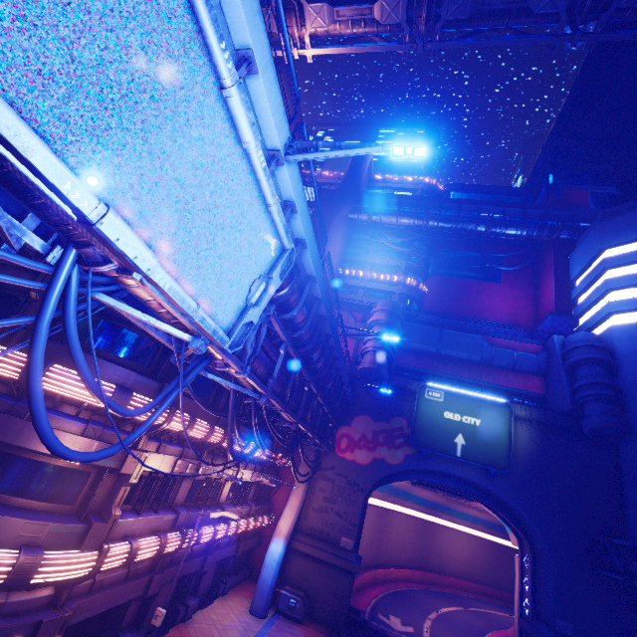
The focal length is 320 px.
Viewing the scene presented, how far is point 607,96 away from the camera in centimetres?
4919

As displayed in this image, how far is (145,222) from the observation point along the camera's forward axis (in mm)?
4375

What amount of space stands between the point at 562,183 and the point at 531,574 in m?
48.0

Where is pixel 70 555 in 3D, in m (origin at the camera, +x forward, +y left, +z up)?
(9.38, 7.32, -6.99)

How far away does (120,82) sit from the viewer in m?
3.55

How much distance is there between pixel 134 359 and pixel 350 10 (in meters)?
15.2

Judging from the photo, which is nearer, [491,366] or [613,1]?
[613,1]

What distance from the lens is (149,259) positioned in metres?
4.39

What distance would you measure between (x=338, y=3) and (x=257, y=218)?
37.7 feet

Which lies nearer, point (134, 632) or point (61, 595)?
point (61, 595)

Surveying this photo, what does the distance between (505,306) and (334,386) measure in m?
32.7

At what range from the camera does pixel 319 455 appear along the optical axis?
27.6 meters

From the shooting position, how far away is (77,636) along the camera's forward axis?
451 inches

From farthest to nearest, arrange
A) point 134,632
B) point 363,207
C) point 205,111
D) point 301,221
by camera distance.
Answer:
1. point 363,207
2. point 134,632
3. point 301,221
4. point 205,111

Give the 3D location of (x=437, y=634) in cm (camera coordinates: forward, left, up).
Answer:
(2767, -1033, -2746)

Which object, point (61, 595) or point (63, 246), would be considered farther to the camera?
point (61, 595)

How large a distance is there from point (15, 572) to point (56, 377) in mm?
5006

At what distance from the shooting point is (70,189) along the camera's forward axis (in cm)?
333

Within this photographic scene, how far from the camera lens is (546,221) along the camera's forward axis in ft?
133

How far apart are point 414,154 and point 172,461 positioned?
1453 centimetres

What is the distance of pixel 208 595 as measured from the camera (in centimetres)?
2055

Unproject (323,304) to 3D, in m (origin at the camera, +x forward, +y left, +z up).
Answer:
(13.59, -0.23, 0.62)

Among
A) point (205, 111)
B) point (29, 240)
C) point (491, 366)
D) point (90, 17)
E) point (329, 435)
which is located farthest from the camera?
point (491, 366)
